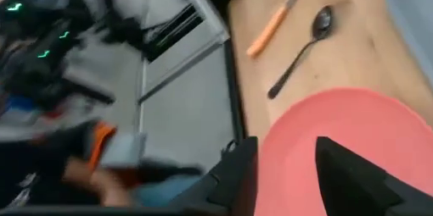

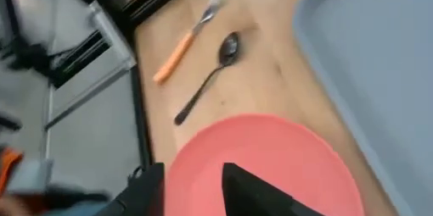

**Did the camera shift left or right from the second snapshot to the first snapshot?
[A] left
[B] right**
A

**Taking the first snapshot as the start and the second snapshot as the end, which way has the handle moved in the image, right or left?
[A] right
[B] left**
B

